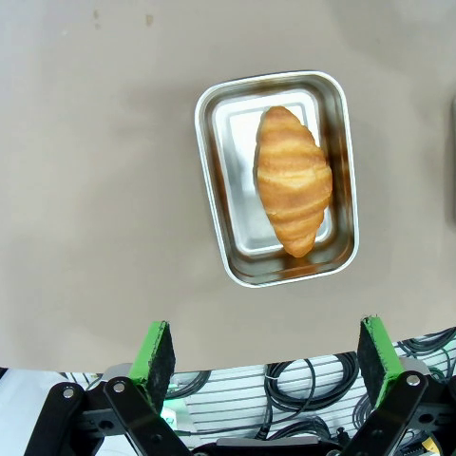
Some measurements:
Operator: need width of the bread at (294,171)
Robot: 6.7 centimeters
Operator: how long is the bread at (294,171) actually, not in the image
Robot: 14.2 centimeters
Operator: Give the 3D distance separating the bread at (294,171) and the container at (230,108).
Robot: 9.0 centimeters
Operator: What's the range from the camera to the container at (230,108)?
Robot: 31.5 centimeters
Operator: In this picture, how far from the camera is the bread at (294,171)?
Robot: 29.2 centimeters
